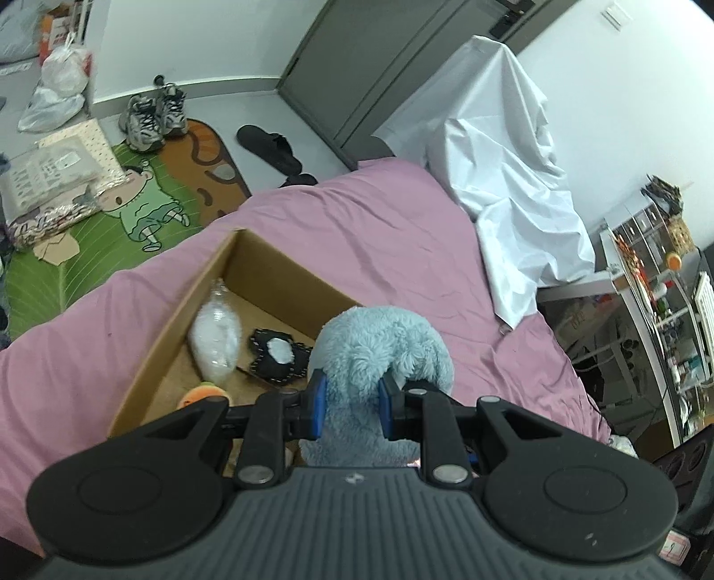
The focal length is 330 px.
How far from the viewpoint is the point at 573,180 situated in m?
0.85

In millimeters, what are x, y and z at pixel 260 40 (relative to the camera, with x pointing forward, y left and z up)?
(1005, 373, 1040)

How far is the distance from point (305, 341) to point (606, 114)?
42.95 inches

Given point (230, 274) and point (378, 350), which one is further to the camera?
point (230, 274)

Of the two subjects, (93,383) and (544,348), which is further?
(544,348)

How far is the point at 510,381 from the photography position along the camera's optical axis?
49.5 centimetres

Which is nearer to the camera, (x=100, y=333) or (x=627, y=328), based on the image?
(x=100, y=333)

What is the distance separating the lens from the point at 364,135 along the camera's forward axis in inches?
48.80

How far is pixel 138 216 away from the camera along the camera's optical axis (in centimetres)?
73.8

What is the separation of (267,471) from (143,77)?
129.5 centimetres

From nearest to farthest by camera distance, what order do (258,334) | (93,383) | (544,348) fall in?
(93,383) → (258,334) → (544,348)

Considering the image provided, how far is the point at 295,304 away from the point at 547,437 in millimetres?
264

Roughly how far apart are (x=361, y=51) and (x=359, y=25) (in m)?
0.12

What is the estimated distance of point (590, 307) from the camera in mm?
866

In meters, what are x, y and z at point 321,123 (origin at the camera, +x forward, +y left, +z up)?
(1.322, 0.136, 0.771)

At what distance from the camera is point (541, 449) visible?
62 mm

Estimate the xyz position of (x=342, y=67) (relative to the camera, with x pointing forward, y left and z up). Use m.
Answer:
(1.134, 0.041, 0.951)

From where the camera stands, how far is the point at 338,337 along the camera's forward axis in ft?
0.48

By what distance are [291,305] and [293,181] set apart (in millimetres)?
879

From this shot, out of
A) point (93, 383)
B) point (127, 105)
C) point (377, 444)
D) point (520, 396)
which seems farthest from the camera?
point (127, 105)

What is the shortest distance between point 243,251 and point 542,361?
0.58 metres

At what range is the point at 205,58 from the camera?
917mm

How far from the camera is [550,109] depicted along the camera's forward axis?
31.24 inches
